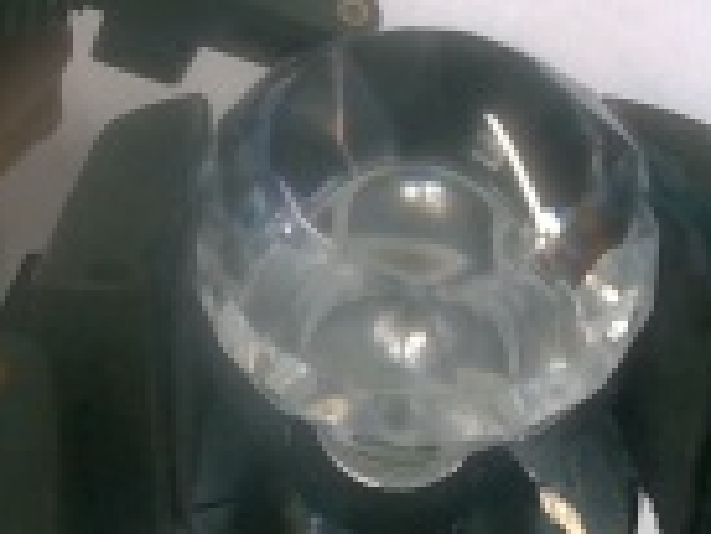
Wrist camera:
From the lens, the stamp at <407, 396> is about 7.8 cm away.
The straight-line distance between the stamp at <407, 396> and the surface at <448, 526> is 2.0 cm.
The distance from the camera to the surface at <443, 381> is 7.9 cm.
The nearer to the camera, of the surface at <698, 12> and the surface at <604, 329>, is the surface at <604, 329>.
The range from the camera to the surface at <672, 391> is 8.7 cm.
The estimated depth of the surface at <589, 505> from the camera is 9.6 cm.
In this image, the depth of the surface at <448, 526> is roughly 9.4 cm.
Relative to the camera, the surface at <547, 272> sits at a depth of 8.3 cm.
